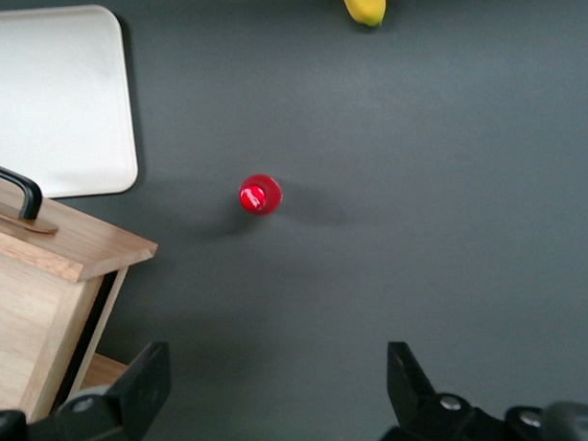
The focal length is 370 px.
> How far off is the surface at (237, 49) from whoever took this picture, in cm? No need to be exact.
55 cm
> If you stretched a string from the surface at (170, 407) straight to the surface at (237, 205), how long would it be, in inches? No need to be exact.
14 in
